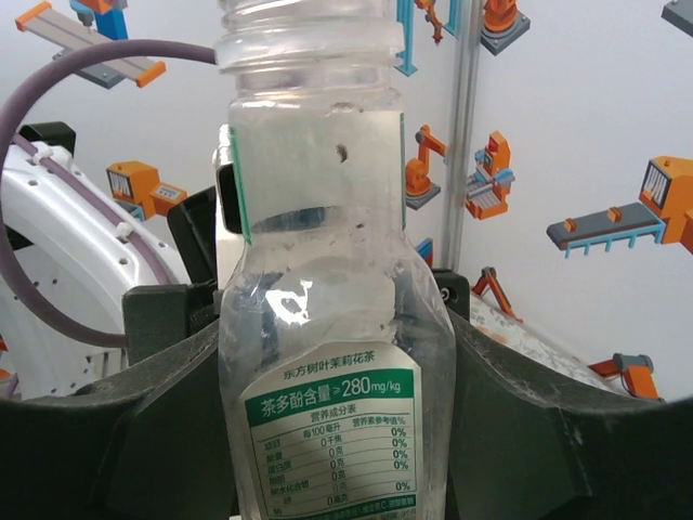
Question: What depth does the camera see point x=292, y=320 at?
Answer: 3.8in.

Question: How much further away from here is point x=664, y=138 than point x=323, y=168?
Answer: 19.6in.

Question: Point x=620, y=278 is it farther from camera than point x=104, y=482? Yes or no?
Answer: Yes.

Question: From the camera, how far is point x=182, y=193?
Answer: 29.7in.

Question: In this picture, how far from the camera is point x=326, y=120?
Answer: 3.4in.

